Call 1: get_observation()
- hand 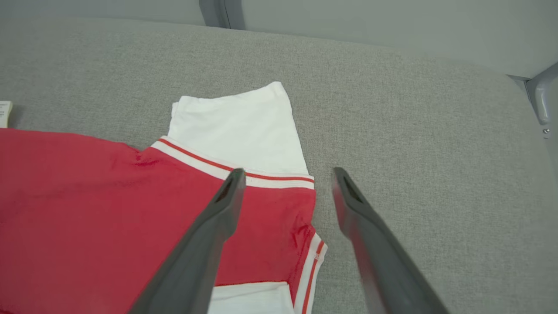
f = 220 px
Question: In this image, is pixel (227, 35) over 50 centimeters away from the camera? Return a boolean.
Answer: False

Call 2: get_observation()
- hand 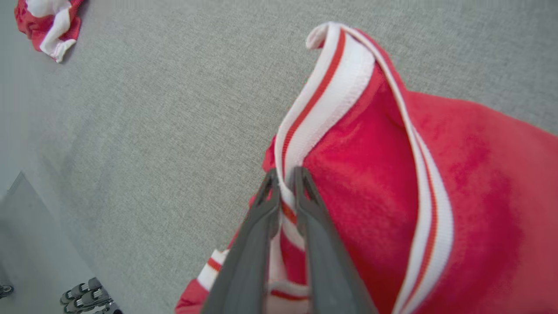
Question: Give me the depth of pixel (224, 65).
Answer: About 16.7 centimeters

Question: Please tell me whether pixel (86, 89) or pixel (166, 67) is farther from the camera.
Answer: Pixel (86, 89)

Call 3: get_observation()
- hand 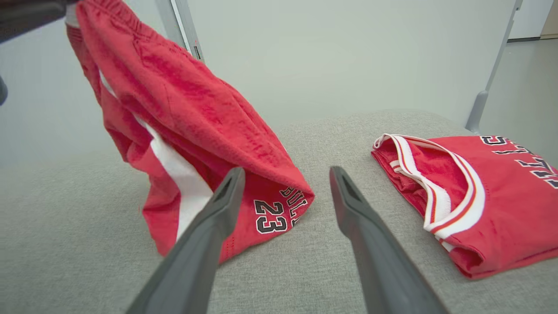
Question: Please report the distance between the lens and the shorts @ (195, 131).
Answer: About 15.5 centimeters

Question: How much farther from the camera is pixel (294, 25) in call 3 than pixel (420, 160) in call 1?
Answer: 36.4 centimeters

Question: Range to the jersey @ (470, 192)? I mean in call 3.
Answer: About 19.5 centimeters

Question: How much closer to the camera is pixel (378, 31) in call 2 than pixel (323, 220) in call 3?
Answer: 7.7 centimeters

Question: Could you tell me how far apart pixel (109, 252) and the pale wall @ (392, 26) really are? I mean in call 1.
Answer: About 69.2 centimeters

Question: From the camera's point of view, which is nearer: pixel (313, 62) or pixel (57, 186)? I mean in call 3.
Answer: Pixel (57, 186)

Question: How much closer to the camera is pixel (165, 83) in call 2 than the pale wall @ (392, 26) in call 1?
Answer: 34.8 centimeters

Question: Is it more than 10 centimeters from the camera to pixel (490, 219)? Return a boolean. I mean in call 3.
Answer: True

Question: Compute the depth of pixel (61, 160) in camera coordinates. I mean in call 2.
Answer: About 21.0 centimeters

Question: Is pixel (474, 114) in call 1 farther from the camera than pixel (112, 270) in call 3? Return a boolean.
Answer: True

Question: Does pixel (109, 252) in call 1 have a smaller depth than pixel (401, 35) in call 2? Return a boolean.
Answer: False

